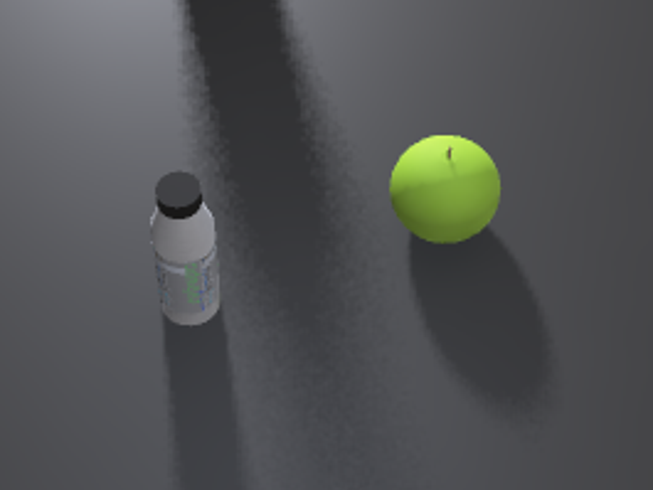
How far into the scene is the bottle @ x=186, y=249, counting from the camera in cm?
97.9 cm from the camera.
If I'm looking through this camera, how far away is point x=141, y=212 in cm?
The camera is 111.3 cm from point x=141, y=212.
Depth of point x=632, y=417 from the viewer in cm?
101.7 cm.
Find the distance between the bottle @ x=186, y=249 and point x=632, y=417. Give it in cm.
Close to 31.9 cm.
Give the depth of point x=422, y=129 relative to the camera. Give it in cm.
116.4 cm, roughly.
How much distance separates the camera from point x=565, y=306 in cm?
It's about 106.8 cm away.
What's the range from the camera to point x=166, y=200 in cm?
95.5 cm or so.
